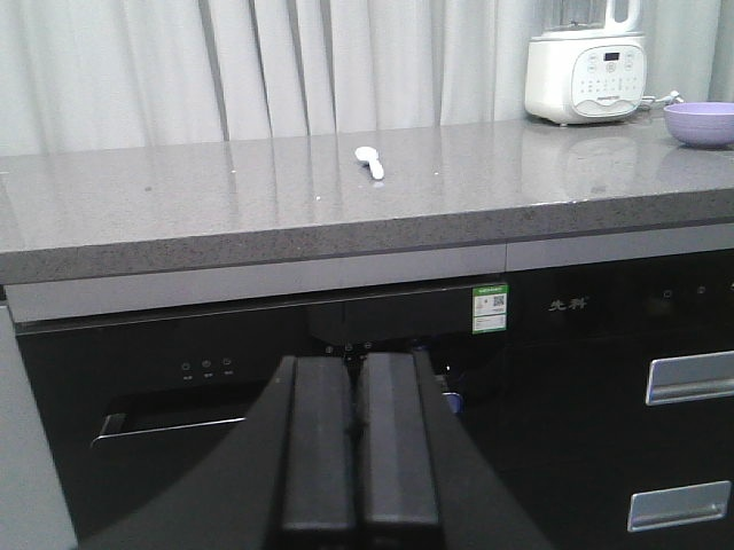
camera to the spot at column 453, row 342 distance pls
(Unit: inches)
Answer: 29 in
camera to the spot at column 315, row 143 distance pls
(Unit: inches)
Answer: 45 in
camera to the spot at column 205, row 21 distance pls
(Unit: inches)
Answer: 47 in
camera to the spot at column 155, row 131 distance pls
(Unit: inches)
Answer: 49 in
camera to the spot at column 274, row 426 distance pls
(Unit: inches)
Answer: 4 in
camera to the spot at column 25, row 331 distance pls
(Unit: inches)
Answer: 26 in
